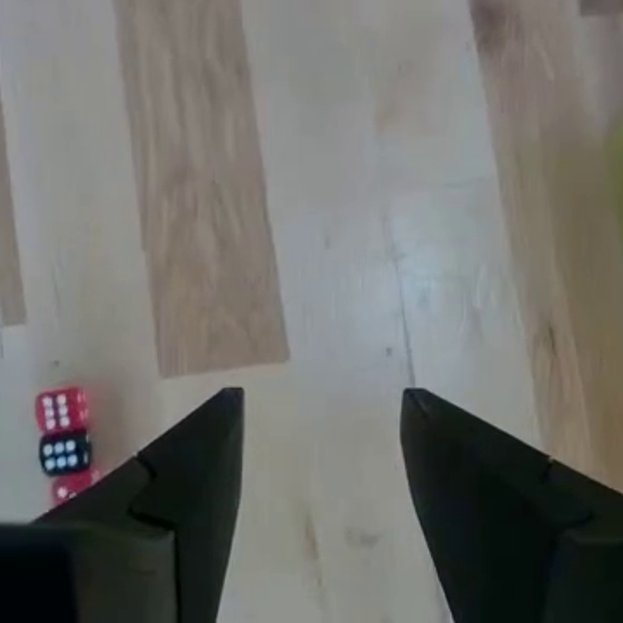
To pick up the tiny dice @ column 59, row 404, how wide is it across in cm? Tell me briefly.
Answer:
Approximately 1.6 centimeters.
